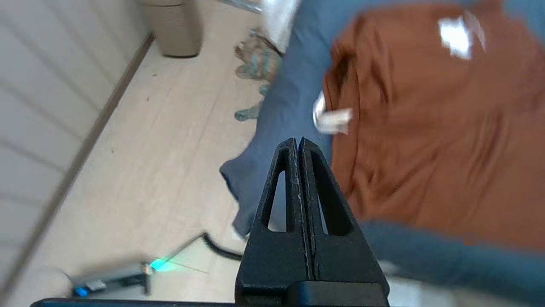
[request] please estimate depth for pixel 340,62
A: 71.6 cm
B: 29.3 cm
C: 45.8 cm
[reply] C: 45.8 cm
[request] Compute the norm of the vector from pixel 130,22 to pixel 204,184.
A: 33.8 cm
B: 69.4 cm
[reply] B: 69.4 cm
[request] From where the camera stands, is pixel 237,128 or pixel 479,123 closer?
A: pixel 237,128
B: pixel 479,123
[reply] B: pixel 479,123
